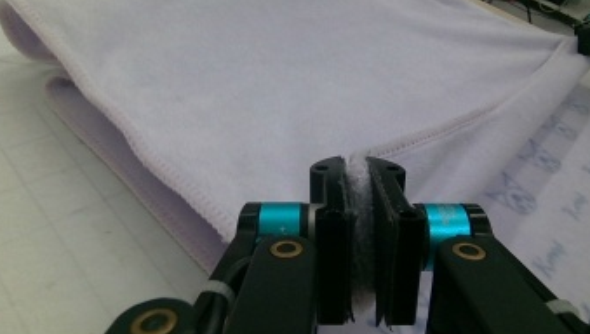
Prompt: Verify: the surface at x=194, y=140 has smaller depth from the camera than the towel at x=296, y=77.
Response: yes

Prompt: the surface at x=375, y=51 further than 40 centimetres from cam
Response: no

